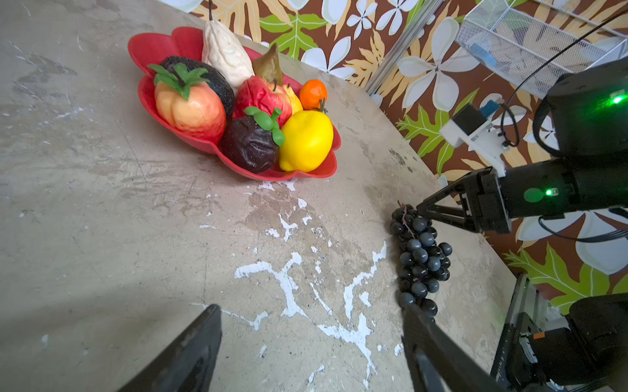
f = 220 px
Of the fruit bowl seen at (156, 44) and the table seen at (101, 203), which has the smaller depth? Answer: table
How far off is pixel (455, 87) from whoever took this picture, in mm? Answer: 671
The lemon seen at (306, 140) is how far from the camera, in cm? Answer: 25.1
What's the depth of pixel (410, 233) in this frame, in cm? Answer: 31.9
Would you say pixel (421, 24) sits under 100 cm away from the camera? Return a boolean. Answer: true
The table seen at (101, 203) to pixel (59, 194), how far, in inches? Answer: 0.9
